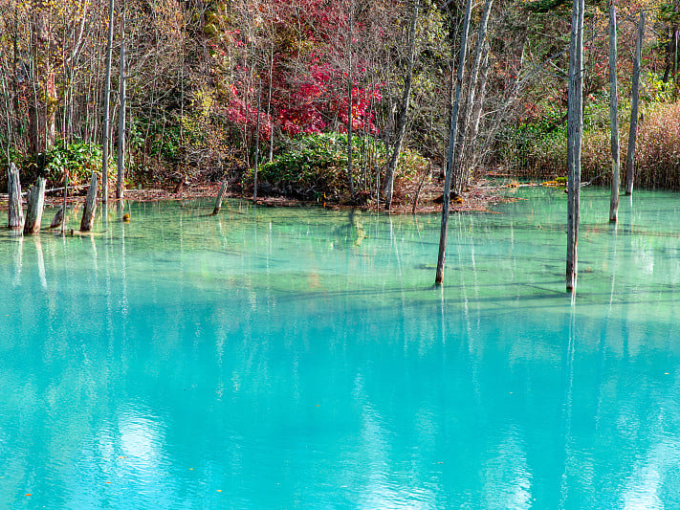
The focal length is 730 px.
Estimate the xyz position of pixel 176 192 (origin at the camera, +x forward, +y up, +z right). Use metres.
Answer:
(20.36, 1.74, -4.58)

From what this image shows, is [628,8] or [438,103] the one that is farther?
[628,8]

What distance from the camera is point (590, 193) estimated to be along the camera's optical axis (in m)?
21.1

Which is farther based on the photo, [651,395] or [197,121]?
[197,121]

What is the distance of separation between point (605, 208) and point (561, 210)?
1100 millimetres

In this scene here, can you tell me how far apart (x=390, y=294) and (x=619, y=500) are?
481 cm

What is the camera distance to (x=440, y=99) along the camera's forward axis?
18403mm

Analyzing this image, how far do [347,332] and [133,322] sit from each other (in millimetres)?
2219

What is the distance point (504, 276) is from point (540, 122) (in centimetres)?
2035

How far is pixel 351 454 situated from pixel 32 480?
1.89 m

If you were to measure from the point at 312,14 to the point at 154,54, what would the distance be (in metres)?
4.71

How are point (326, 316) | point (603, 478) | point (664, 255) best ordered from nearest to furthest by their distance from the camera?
point (603, 478) < point (326, 316) < point (664, 255)

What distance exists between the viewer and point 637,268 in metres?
10.1

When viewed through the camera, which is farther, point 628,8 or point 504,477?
point 628,8

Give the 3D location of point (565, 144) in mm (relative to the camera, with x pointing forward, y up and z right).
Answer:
(25256, 3823, 7774)

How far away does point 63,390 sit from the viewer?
559cm

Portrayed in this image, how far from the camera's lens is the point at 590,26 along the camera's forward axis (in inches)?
953

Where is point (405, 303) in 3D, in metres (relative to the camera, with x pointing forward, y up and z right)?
(8.22, -0.55, 0.73)

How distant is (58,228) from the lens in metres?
13.7

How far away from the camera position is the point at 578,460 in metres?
4.49

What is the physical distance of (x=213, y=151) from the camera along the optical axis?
21597mm

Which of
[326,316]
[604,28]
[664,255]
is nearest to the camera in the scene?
[326,316]

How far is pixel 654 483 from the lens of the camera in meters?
4.22
